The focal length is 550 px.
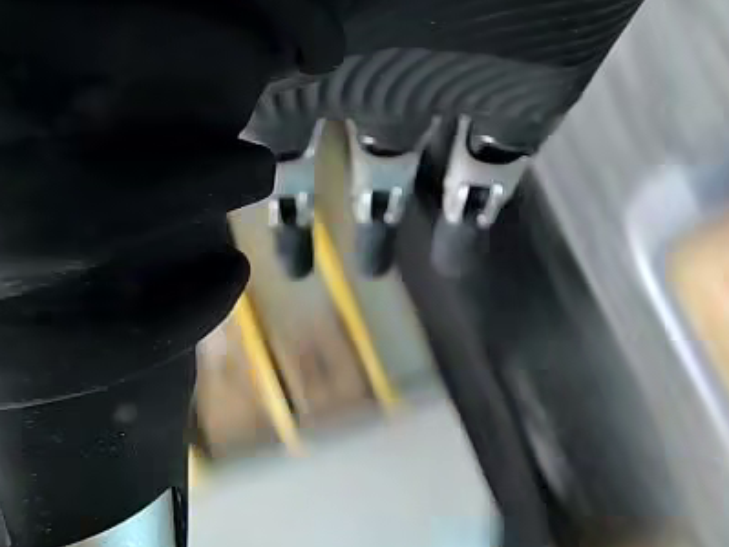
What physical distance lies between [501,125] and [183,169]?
0.275 ft

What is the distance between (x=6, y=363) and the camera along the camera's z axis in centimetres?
5.3

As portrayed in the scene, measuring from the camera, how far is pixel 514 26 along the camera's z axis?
3.57 inches

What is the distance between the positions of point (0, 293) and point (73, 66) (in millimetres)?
25

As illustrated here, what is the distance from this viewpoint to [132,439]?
0.07 m

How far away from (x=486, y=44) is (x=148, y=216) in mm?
64

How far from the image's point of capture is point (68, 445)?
6.3 centimetres

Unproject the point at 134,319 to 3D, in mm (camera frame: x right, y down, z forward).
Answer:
(-26, 5, 59)

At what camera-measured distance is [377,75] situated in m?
0.10

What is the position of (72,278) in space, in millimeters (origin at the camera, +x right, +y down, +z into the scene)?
(-31, 1, 56)

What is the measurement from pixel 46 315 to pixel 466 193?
0.13 meters

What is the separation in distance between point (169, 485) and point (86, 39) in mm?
59

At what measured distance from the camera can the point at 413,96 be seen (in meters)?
0.10

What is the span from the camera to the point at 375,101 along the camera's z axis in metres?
0.11

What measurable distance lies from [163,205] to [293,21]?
2.4 centimetres

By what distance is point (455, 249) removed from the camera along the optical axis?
7.37 inches

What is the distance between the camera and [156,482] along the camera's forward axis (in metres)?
0.07

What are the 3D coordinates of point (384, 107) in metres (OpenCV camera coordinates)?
(0.003, -0.031, 0.108)
